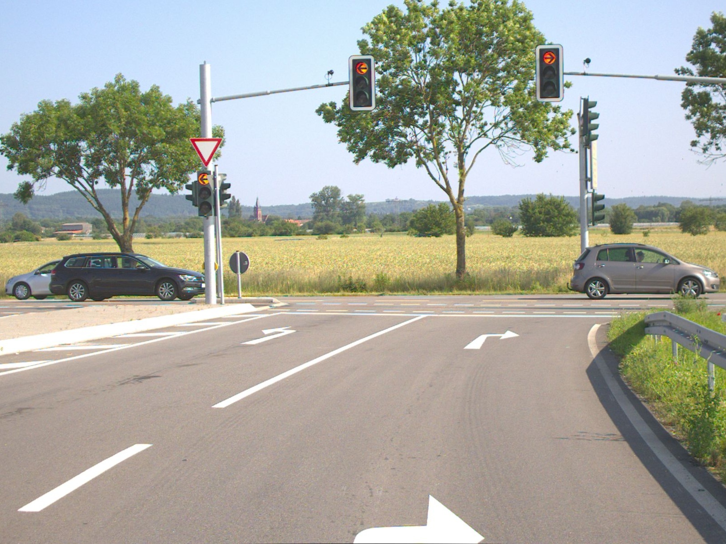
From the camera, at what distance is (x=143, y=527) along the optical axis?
840cm

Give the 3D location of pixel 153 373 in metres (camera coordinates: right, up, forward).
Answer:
(-2.55, -1.23, 18.91)

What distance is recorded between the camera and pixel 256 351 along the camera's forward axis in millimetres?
22903

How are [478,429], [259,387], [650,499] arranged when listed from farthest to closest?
[259,387] → [478,429] → [650,499]

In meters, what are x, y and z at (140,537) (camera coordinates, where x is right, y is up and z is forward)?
(-1.15, -1.36, 8.03)

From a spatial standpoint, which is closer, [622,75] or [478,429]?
[478,429]

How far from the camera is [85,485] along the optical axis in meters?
9.77

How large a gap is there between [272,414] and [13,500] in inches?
208

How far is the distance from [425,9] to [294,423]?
51031mm

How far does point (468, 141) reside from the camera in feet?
213

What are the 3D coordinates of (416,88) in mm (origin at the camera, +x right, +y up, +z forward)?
(2234, 7616, 64913)

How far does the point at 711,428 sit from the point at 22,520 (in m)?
5.61

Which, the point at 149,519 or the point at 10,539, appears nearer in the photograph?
the point at 10,539

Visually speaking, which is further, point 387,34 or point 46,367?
point 387,34

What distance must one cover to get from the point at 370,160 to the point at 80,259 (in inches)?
814

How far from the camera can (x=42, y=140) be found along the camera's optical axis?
64.3 metres

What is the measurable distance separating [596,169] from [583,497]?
4580 cm

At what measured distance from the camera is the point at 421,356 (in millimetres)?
22347

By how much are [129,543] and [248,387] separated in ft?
30.1

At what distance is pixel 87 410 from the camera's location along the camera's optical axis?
1450 centimetres

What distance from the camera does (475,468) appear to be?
35.8ft

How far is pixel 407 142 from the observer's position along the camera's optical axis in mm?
66816

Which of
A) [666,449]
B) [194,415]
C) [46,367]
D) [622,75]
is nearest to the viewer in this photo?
[666,449]
